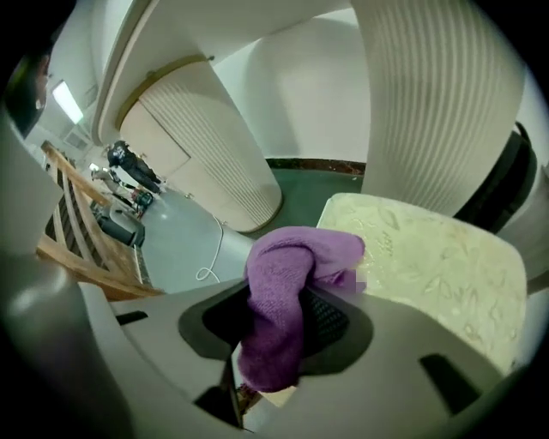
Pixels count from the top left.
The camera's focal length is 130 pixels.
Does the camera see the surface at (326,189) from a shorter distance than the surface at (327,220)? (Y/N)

N

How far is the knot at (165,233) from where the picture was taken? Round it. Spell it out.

not in frame

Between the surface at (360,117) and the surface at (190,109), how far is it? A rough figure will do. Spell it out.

six hundred millimetres

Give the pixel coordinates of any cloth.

(280,297)

